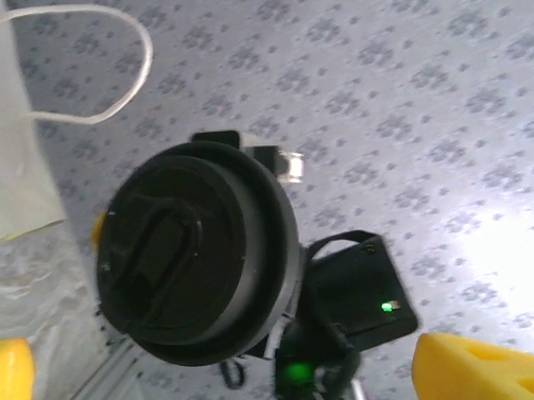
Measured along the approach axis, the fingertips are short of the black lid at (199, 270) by 53 mm.
